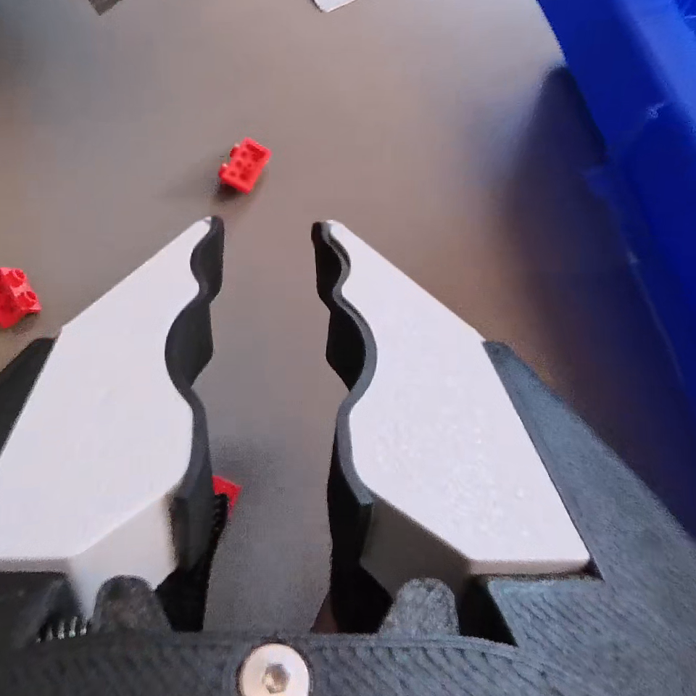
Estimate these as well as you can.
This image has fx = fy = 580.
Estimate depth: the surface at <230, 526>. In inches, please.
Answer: Around 6.3 inches.
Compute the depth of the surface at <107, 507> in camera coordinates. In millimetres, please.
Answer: Depth: 68 millimetres.
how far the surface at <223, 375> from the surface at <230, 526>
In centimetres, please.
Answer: My estimate is 4.0 centimetres.
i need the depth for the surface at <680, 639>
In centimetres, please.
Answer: Looks like 6.7 centimetres.
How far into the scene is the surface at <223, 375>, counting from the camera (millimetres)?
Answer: It's 167 millimetres away.
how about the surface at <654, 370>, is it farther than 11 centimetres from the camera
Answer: Yes
